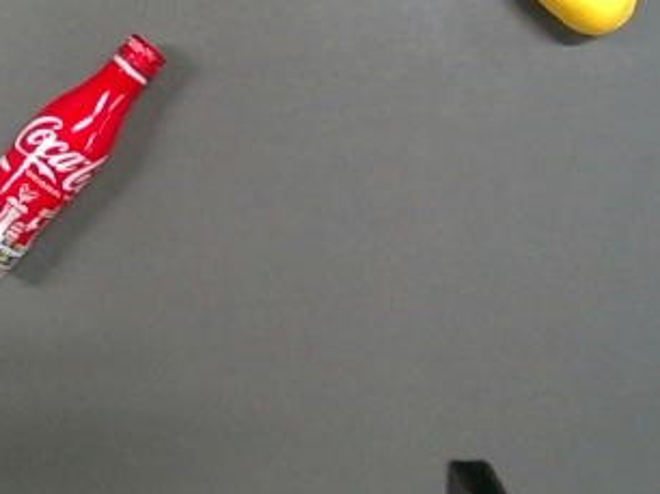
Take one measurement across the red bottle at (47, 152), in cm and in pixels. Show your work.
True size ≈ 5.2 cm
Edge pixels: (22, 130), (83, 184)
Size in the image = √((83 − 22)² + (184 − 130)²) = 81 px
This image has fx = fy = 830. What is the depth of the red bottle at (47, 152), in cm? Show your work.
Depth = focal length × true size / size in the image = 830 × 5.2 / 81 = 53.3 cm
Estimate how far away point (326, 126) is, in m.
0.571
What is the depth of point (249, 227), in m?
0.578
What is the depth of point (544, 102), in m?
0.569
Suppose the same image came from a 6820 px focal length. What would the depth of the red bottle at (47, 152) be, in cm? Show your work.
Depth = focal length × true size / size in the image = 6820 × 5.2 / 81 = 437.8 cm
